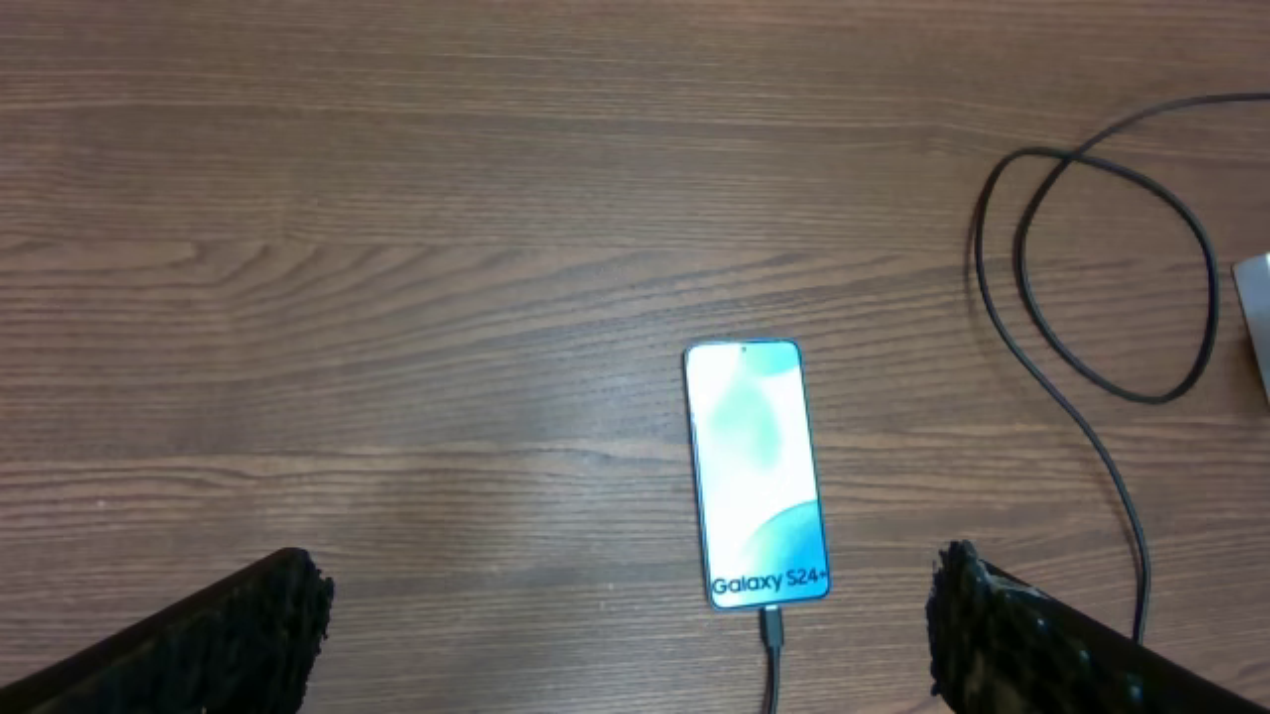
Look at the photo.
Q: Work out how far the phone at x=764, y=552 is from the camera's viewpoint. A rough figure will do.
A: 38 centimeters
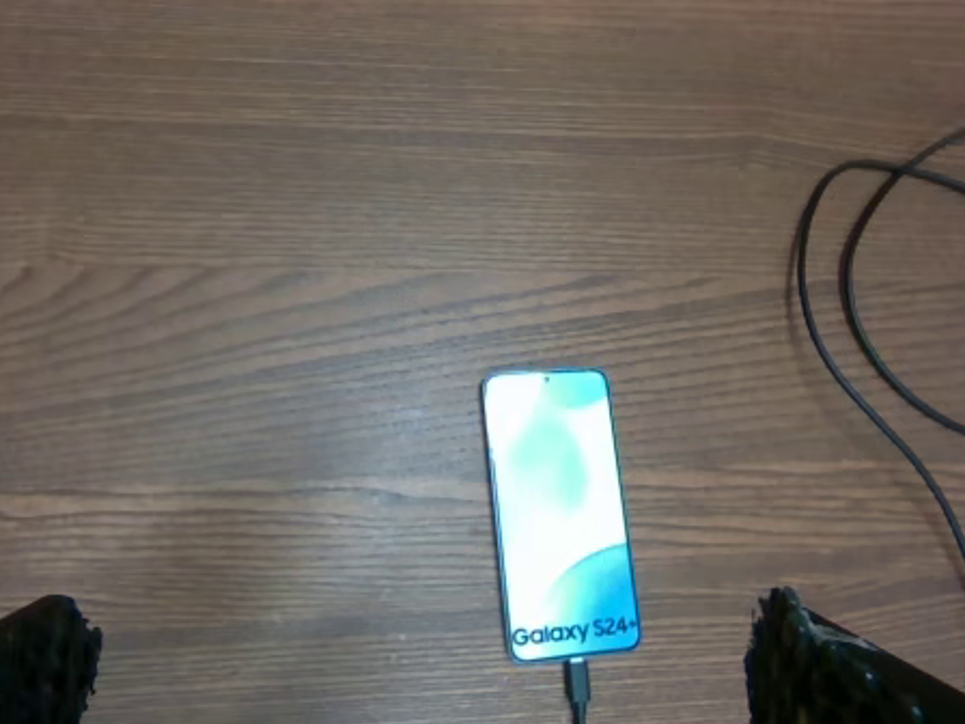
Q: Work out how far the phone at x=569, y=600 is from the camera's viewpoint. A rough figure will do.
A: 38 centimeters
